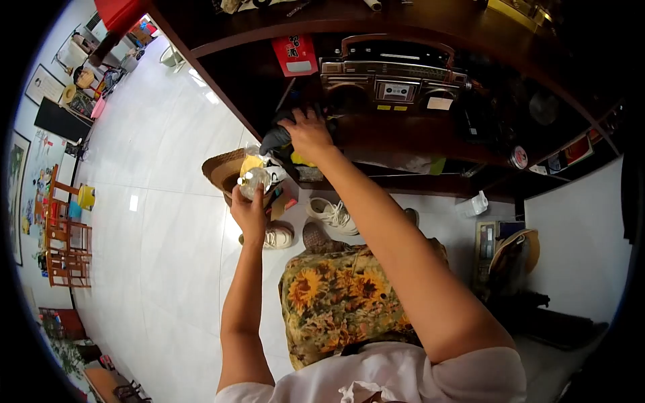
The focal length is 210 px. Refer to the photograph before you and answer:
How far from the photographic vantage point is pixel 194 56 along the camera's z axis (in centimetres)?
20.5

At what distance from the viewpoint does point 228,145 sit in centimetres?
111.2

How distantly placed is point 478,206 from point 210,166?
3.559 ft

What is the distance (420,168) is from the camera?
68.1 centimetres

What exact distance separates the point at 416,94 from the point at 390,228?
31.2 cm

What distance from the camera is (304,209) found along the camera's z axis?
94.3 cm

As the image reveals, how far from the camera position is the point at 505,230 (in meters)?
0.688

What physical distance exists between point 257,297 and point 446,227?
0.863 m

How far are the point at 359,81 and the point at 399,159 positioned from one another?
34.8 centimetres

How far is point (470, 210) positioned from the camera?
71.7cm

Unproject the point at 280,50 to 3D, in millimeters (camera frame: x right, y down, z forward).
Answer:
(-112, -371, 449)

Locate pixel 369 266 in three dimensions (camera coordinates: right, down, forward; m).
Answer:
(0.092, 0.150, 0.386)

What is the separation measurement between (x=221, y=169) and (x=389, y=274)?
697mm

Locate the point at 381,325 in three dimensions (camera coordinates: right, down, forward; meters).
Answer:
(0.121, 0.278, 0.346)

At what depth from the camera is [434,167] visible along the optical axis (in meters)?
0.661

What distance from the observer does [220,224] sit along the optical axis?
3.317 ft

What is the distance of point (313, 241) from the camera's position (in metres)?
0.859

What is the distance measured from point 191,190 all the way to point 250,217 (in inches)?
37.00
